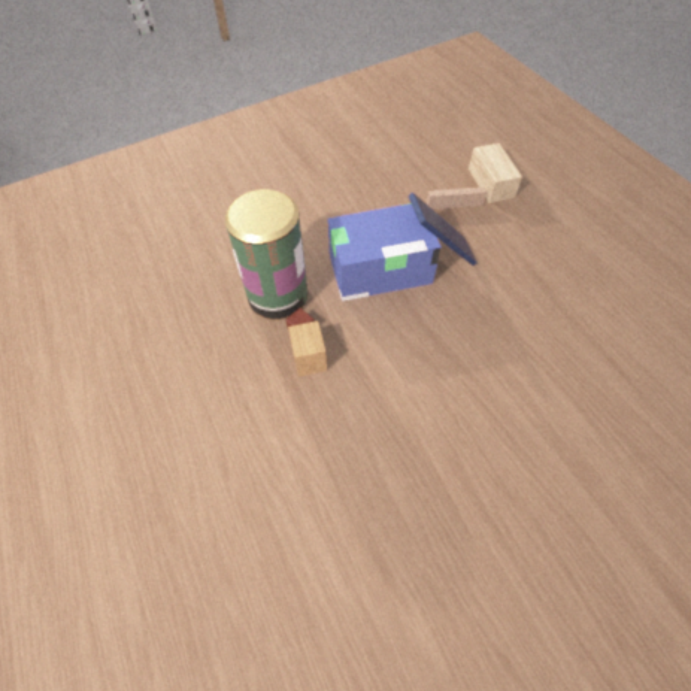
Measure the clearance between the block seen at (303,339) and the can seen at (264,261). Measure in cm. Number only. 3
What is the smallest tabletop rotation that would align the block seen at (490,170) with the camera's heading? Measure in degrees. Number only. 13
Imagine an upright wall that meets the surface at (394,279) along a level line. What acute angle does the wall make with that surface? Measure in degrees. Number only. 0
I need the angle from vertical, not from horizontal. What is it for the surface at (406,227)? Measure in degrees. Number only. 90
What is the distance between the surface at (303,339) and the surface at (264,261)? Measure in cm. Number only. 8
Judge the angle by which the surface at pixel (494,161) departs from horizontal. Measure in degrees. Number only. 1
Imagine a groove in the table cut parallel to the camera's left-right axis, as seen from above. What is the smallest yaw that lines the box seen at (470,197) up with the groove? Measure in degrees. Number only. 4
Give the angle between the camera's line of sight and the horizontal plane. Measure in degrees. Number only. 58
